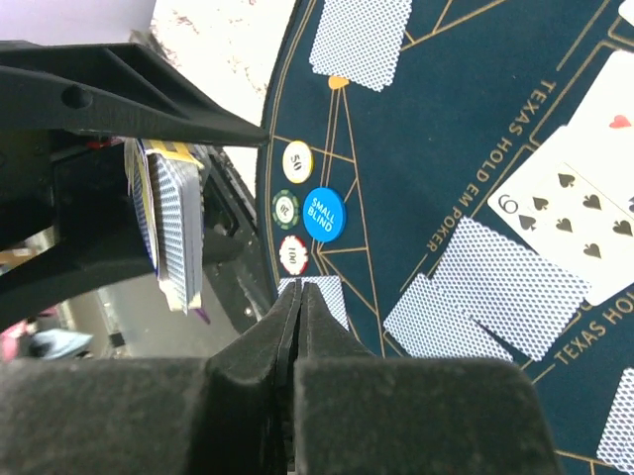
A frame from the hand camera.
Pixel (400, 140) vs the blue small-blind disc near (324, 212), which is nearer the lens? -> pixel (400, 140)
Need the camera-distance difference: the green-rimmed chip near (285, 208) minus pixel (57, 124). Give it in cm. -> 25.9 cm
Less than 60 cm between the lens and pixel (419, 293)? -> yes
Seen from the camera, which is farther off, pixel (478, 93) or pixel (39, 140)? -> pixel (478, 93)
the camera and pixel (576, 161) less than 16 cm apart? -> no
